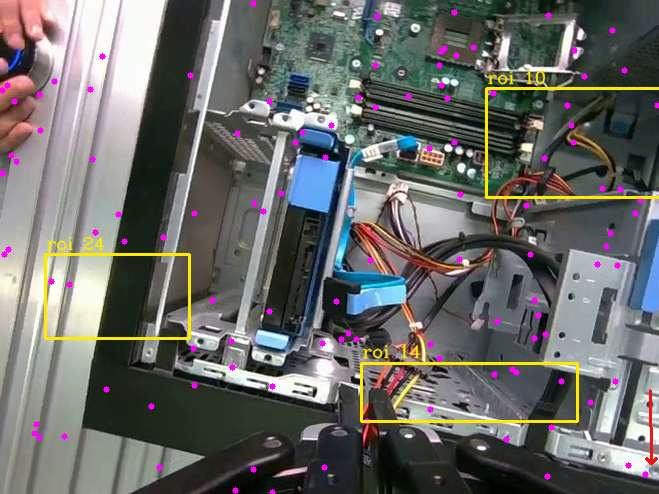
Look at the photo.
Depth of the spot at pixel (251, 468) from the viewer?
9.6 centimeters
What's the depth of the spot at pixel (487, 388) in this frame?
26.4 centimeters
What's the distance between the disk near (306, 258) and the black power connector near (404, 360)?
7.1 centimeters
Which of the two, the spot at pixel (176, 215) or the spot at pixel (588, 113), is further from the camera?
the spot at pixel (588, 113)
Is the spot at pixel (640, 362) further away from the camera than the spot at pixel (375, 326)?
no
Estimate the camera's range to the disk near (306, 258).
21.5 centimeters
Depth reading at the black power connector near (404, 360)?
19.4 centimeters
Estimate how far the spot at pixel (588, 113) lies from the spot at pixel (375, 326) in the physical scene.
24.5 centimeters
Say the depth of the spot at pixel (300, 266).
21.5 centimeters
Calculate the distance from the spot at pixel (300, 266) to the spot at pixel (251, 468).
12.6 centimeters
